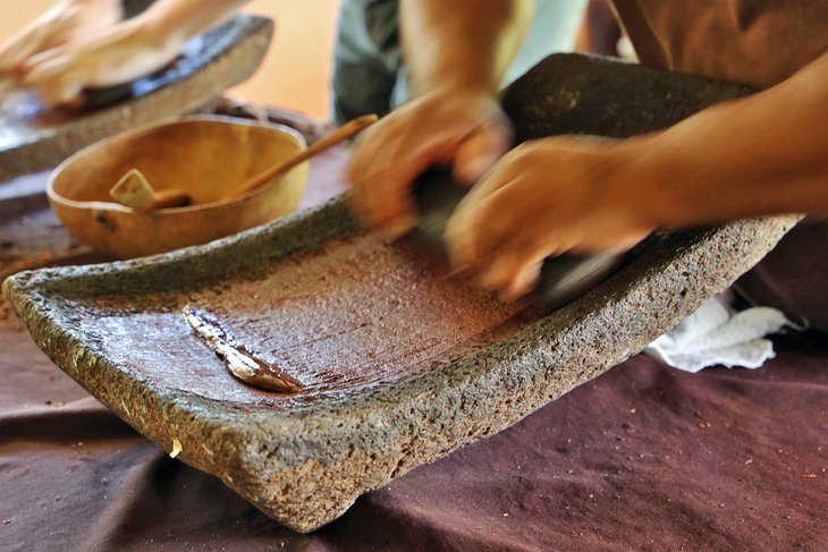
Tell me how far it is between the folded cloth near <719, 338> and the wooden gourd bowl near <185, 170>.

477 mm

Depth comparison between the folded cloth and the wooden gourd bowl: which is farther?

the wooden gourd bowl

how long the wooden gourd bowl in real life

213 mm

